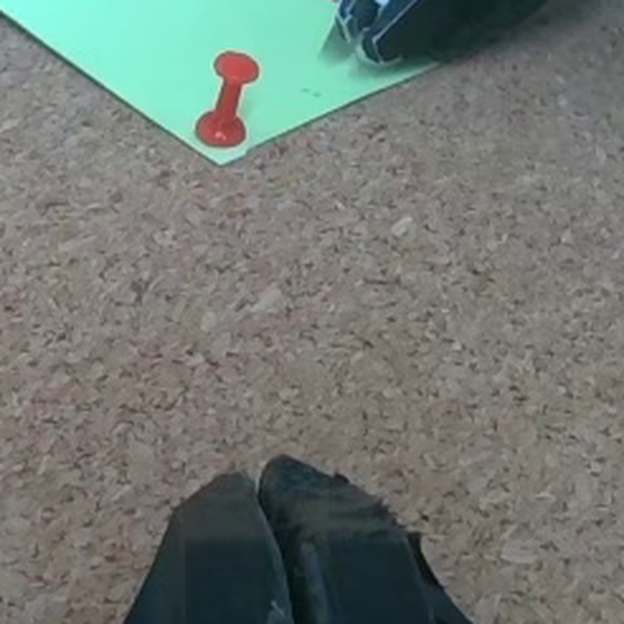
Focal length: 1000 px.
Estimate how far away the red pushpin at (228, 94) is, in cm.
14.1
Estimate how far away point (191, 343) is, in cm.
12.4
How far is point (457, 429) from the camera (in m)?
0.115
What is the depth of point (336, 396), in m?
0.118
